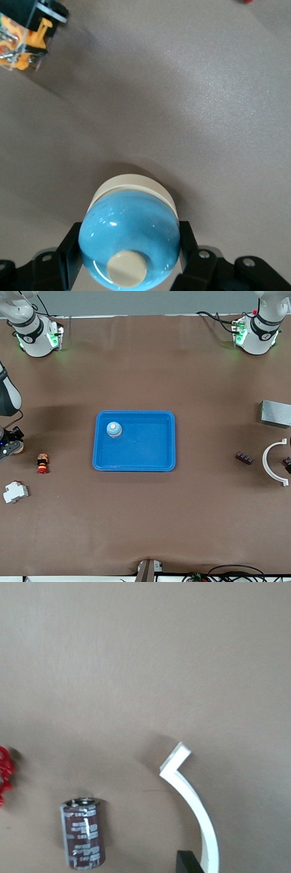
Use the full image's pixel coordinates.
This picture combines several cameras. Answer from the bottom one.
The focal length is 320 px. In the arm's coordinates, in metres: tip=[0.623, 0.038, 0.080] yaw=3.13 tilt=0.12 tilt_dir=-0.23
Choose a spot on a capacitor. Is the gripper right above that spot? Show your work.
Capacitor: at (83, 834)
Going straight down, the gripper lands at: (98, 829)
Gap right in the image ≈ -0.011 m
Gap up in the image ≈ -0.003 m
Image right, in the arm's axes = (cos(yaw), sin(yaw)) = (cos(3.13), sin(3.13)) = (-1.000, 0.012)
Image up, in the arm's axes = (-sin(yaw), cos(yaw)) = (-0.012, -1.000)
Move = gap right × image right + gap up × image up = -0.011 × (-1.000, 0.012) + (-0.003) × (-0.012, -1.000) = (0.011, 0.003) m
Goal = tip + move = (0.623, 0.038) + (0.011, 0.003) = (0.634, 0.041) m
Length of the move = √(0.011² + 0.003²) = 0.011 m
Lined up (within 0.02 m)? 0.011 < 0.02, so yes
